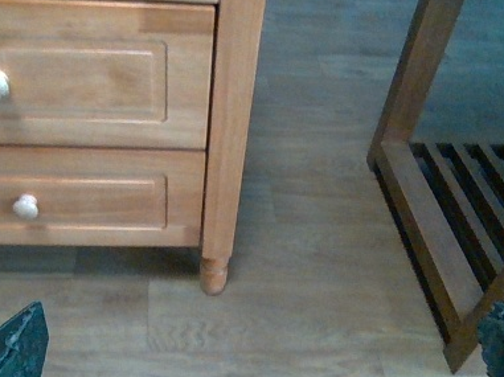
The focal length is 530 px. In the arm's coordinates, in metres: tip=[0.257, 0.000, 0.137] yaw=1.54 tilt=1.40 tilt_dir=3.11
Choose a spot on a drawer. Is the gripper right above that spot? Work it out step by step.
Drawer: pixel (0, 70)
Spot straight below the gripper: below the image
Gap right in the image ~ -0.186 m
Gap up in the image ~ 0.347 m
Image right, in the arm's axes = (cos(yaw), sin(yaw)) = (cos(1.54), sin(1.54)) = (0.031, 1.000)
Image up, in the arm's axes = (-sin(yaw), cos(yaw)) = (-1.000, 0.031)
Move = gap right * image right + gap up * image up = -0.186 * (0.031, 1.000) + 0.347 * (-1.000, 0.031) = (-0.353, -0.175) m
New position = tip + move = (0.257, 0.000) + (-0.353, -0.175) = (-0.096, -0.175) m
Distance to move = sqrt((-0.353)**2 + (-0.175)**2) = 0.394 m
Lined up (within 0.02 m)? 0.394 >= 0.02, so no
